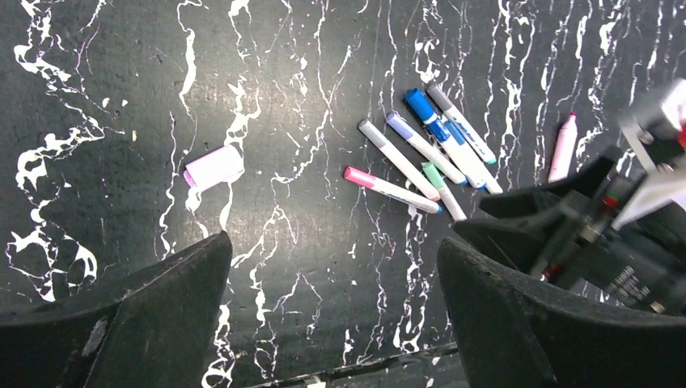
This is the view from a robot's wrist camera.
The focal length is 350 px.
- fingertips → the pink marker near (358, 177): 7.5 inches
- the grey cap near (434, 92) offset from the jaw tips along pointing direction: 9.0 inches
- TCP lateral offset to the grey cap near (434, 92): 3.9 inches to the right
